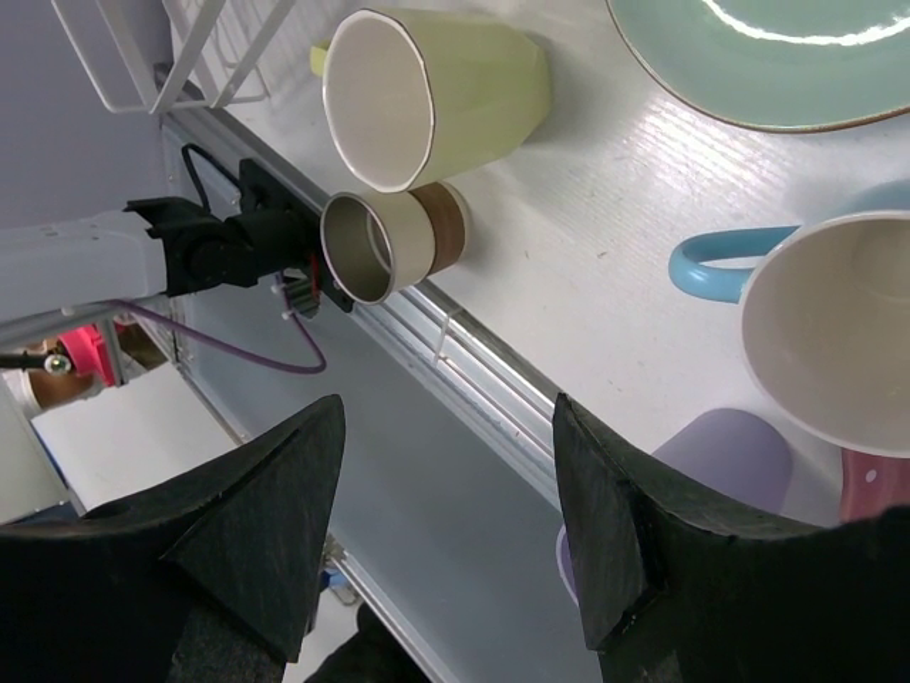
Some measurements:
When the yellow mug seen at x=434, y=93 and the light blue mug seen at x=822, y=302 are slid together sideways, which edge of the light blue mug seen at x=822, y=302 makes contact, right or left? left
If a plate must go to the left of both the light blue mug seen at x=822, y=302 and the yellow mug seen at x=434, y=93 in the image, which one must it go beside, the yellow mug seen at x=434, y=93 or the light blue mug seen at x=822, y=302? the yellow mug
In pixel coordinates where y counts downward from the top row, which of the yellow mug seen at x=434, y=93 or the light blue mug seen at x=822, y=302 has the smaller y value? the yellow mug
